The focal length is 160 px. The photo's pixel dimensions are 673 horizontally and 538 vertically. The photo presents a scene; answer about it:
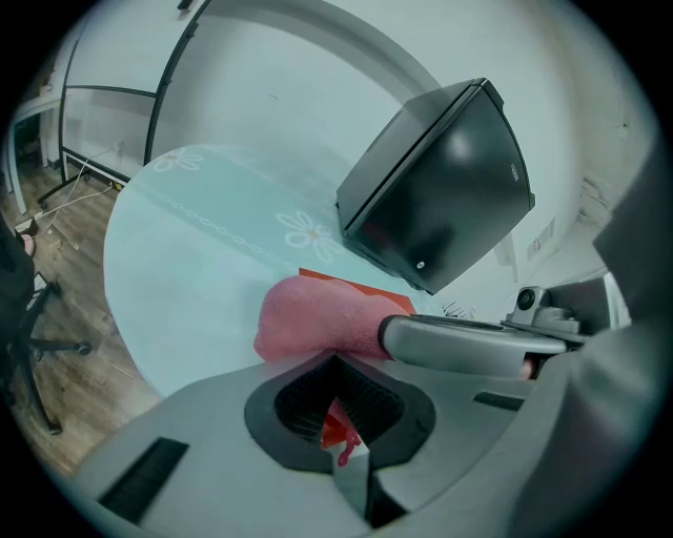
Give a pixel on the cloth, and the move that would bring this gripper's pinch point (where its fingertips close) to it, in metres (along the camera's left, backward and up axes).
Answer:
[315,322], offset (0.021, 0.000, 0.015)

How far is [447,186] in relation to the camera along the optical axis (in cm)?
25.7

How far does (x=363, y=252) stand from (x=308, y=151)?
25.18 inches

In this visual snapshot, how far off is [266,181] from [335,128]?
0.539m

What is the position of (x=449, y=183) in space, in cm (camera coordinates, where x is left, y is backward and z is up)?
(-22.8, -25.2, 17.1)

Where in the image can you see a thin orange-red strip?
[331,433]

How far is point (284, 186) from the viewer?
1.321 ft

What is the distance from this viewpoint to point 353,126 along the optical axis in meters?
0.602

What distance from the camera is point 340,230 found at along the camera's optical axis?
416mm

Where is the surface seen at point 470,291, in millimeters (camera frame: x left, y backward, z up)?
(-1725, -1642, -288)

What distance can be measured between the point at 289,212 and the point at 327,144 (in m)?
0.596

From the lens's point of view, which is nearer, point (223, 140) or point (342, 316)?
point (342, 316)

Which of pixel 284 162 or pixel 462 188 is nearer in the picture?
pixel 462 188

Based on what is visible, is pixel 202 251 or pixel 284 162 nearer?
pixel 202 251

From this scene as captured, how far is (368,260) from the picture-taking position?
1.305ft

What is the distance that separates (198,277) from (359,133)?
86.3 centimetres

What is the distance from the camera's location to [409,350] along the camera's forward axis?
0.243ft

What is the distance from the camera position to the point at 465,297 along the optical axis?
1.714 meters

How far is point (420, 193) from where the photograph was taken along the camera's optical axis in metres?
0.273
